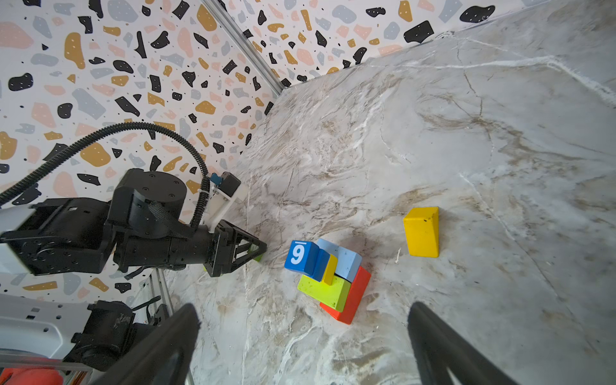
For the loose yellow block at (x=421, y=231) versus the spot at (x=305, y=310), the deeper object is the spot at (x=305, y=310).
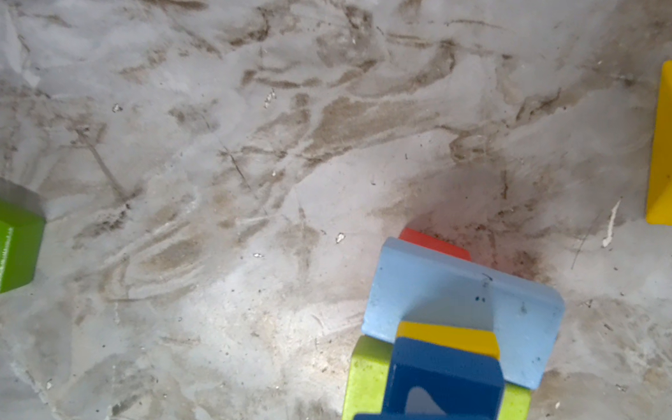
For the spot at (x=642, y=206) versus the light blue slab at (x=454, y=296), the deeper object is the spot at (x=642, y=206).
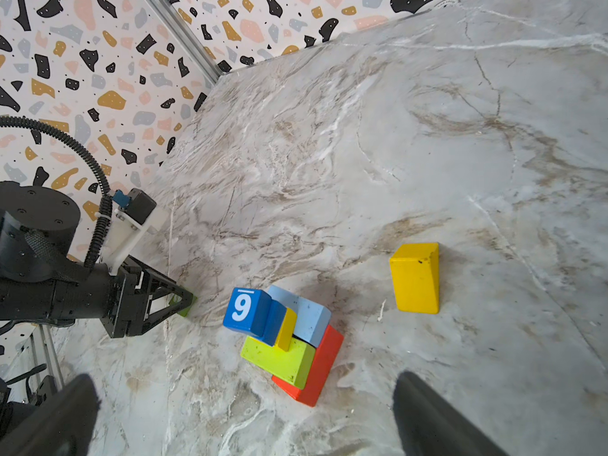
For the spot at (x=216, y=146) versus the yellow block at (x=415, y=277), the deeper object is the spot at (x=216, y=146).
